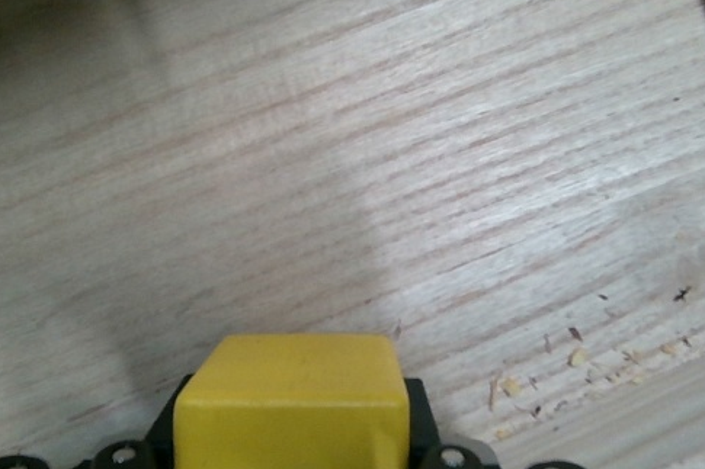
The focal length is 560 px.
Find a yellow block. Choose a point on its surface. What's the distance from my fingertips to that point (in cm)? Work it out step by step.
Where the fingertips would meet: at (306, 408), depth ≈ 16.4 cm
Yellow block: at (289, 426), depth ≈ 11.5 cm
Forward = object depth - fingertip depth = 11.5 - 16.4 = -4.9 cm
Right of the fingertips ≈ 0.0 cm
Down from the fingertips ≈ -1.4 cm
Total distance = sqrt(forward^2 + right^2 + down^2) = sqrt((-4.9)^2 + 0.0^2 + (-1.4)^2) = 5.1 cm
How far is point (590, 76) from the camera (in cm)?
16.5
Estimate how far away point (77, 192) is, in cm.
16.5
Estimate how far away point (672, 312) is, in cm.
17.0
